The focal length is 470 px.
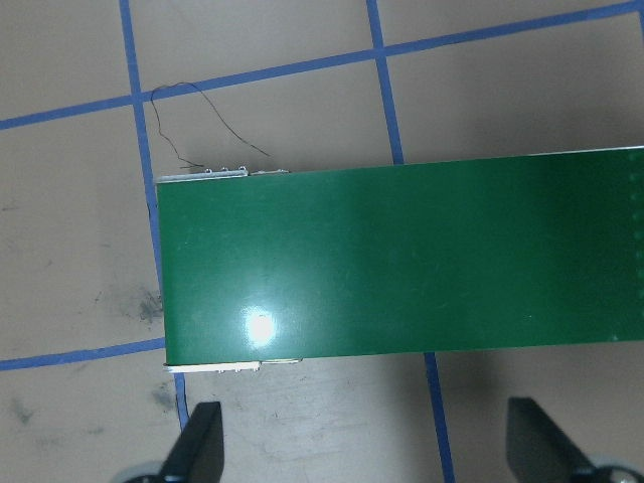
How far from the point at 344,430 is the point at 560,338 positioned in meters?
0.210

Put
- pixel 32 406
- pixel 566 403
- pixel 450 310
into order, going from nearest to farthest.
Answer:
pixel 450 310, pixel 566 403, pixel 32 406

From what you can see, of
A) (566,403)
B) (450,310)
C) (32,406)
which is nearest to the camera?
(450,310)

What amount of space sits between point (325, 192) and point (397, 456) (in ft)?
0.843

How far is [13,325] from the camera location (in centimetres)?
46.5

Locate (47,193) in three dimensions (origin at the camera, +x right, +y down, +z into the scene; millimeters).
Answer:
(-280, -47, 466)

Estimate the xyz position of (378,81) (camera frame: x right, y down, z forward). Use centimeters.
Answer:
(5.0, -15.3, 44.5)

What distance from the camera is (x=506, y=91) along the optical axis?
0.437 meters

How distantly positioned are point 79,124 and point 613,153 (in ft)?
1.602

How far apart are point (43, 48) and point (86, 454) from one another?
40.9 centimetres

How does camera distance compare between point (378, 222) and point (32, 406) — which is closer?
point (378, 222)

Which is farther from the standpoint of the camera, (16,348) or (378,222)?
(16,348)

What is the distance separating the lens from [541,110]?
435 millimetres

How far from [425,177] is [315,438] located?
263mm

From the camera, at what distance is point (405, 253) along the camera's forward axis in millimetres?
380

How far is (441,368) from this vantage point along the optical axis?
0.436 metres

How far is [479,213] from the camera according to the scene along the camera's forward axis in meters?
0.379

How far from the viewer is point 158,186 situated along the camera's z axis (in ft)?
1.270

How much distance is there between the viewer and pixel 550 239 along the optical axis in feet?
1.230

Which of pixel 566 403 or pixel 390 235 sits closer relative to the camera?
pixel 390 235

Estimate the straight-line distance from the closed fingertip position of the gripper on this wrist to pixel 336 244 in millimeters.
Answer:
228

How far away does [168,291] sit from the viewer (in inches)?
15.17

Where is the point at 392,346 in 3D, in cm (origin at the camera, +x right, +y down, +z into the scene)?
(5.4, 8.6, 37.7)

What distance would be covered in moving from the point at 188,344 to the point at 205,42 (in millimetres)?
291

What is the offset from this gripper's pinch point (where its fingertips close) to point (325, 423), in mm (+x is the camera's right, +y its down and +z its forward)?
(-13, 115, 281)

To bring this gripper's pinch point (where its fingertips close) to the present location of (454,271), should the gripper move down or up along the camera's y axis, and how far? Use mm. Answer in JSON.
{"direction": "up", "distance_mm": 34}

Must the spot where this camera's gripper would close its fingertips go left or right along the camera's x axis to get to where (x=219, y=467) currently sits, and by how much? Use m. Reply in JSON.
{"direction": "left", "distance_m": 0.044}
